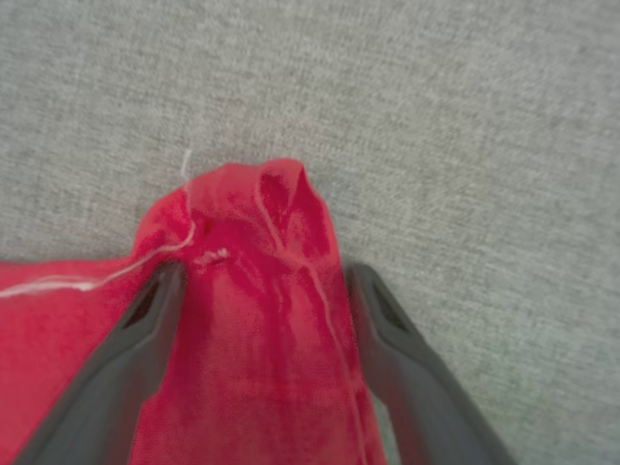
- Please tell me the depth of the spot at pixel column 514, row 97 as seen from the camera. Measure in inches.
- Around 3.8 in
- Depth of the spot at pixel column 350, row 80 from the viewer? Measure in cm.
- Around 9.7 cm
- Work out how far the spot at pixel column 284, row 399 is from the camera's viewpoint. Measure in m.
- Around 0.100 m
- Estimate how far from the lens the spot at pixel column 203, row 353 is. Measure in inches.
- Around 3.9 in
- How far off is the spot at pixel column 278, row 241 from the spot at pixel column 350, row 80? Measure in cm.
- Around 4.0 cm
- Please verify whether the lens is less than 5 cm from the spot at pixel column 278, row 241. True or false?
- False
